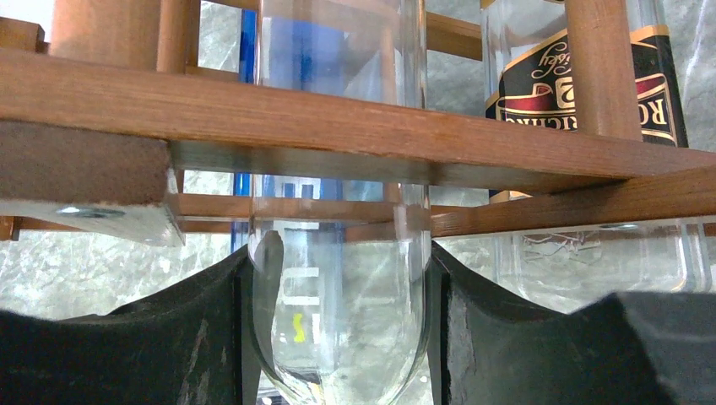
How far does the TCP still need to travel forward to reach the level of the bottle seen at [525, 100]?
approx. 1.2 in

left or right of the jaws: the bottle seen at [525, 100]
right

